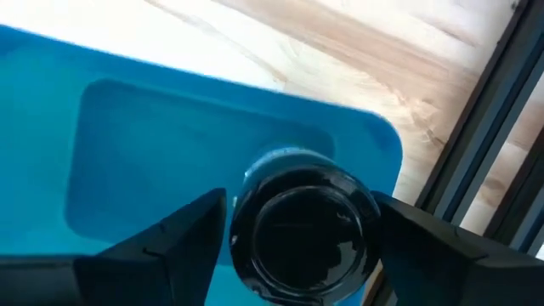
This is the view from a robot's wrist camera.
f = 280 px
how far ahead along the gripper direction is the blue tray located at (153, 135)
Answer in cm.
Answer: 7.7 cm.
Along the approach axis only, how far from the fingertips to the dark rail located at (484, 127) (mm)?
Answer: 66 mm in the pointing direction.
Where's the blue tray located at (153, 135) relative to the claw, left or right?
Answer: Left for the blue tray located at (153, 135).
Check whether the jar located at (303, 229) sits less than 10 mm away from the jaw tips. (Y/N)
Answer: N
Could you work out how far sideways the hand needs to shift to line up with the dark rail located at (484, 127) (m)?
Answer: 0.118 m to the right, approximately.
